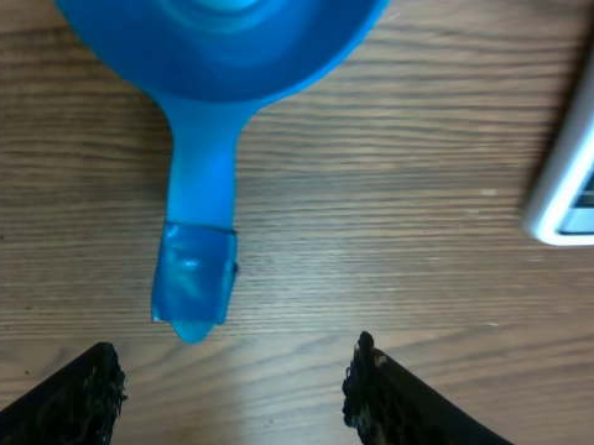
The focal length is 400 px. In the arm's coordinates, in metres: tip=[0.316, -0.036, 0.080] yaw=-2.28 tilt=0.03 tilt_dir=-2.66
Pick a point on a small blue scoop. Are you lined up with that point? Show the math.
Small blue scoop: pixel (218, 55)
Where the gripper would land: (237, 270)
Error right in the picture ≈ -0.007 m
Error up in the picture ≈ 0.063 m
Picture right, in the arm's axes = (cos(yaw), sin(yaw)) = (cos(-2.28), sin(-2.28)) = (-0.651, -0.759)
Picture up, in the arm's axes = (-sin(yaw), cos(yaw)) = (0.759, -0.651)
Move = error right × picture right + error up × picture up = -0.007 × (-0.651, -0.759) + 0.063 × (0.759, -0.651) = (0.052, -0.036) m
Target = tip + move = (0.316, -0.036) + (0.052, -0.036) = (0.368, -0.072) m
Length of the move = √(0.052² + (-0.036)²) = 0.063 m
Lined up (within 0.02 m)? 0.063 ≥ 0.02, so no
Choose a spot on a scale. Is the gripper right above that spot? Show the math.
Scale: pixel (581, 214)
Where the gripper would land: (237, 270)
Error right in the picture ≈ 0.140 m
Error up in the picture ≈ 0.006 m
Picture right, in the arm's axes = (cos(yaw), sin(yaw)) = (cos(-2.28), sin(-2.28)) = (-0.651, -0.759)
Picture up, in the arm's axes = (-sin(yaw), cos(yaw)) = (0.759, -0.651)
Move = error right × picture right + error up × picture up = 0.140 × (-0.651, -0.759) + 0.006 × (0.759, -0.651) = (-0.087, -0.110) m
Target = tip + move = (0.316, -0.036) + (-0.087, -0.110) = (0.229, -0.146) m
Length of the move = √((-0.087)² + (-0.110)²) = 0.140 m
Lined up (within 0.02 m)? 0.140 ≥ 0.02, so no
